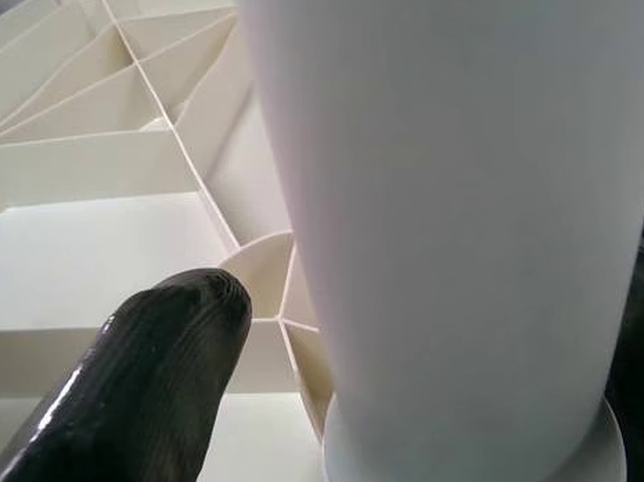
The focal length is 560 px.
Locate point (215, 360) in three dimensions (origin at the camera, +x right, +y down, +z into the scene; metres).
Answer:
(-0.015, 0.017, 0.082)

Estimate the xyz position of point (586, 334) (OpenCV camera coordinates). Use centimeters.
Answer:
(2.8, 1.0, 5.8)

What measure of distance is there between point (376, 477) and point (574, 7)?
59mm

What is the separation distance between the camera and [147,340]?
70 millimetres

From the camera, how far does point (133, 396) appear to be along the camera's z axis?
63 mm

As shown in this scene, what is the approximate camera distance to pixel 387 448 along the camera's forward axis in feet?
0.227

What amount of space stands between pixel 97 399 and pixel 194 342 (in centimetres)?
1.6

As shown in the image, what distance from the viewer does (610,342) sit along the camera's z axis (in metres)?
0.062

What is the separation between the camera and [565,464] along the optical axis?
0.069m

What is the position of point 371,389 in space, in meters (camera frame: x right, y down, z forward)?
(0.006, 0.017, 0.065)

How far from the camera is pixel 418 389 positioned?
61mm

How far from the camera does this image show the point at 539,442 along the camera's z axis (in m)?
0.065

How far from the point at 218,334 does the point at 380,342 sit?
0.032 metres

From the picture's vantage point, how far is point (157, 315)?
2.91 inches

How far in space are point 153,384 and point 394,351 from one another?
0.028 meters

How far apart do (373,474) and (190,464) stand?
0.079 ft

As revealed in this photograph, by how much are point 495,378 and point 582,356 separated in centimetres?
1.1

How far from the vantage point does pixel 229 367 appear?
9.0cm
